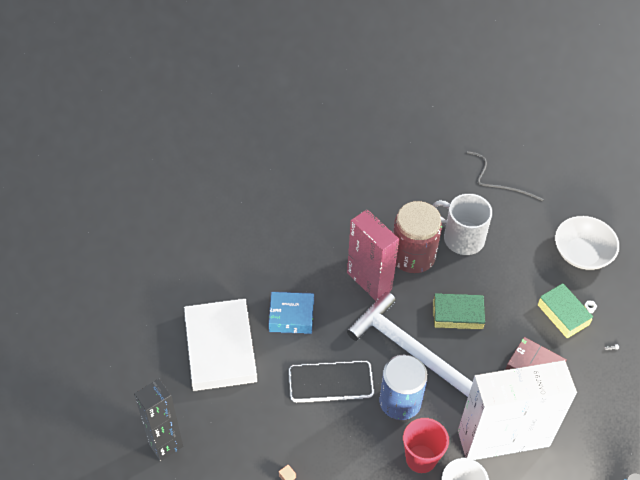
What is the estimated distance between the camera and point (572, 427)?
1766mm

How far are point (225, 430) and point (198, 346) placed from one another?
16.1 cm

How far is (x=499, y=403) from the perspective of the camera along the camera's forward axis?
1.561 metres

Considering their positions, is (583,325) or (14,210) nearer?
(583,325)

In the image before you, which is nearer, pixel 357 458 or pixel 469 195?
pixel 357 458

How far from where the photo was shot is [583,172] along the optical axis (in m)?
2.096

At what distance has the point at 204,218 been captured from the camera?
6.602 ft

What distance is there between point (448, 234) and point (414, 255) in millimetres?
107

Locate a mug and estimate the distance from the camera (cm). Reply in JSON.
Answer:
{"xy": [467, 215], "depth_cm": 199.6}

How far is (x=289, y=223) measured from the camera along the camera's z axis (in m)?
2.009

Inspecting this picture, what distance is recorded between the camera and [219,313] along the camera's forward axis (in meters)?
1.853

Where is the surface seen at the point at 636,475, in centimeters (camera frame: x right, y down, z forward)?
(49.5, 36.9, 158.0)

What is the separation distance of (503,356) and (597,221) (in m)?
0.352

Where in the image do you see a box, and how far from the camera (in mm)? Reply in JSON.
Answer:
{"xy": [372, 254], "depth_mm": 1808}

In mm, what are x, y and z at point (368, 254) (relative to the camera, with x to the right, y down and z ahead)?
(87, 26, 1821)

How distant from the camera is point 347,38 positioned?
2.312 metres

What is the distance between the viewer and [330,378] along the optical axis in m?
1.804

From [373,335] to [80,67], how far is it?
0.926 meters

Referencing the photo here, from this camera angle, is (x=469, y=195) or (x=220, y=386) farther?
(x=469, y=195)
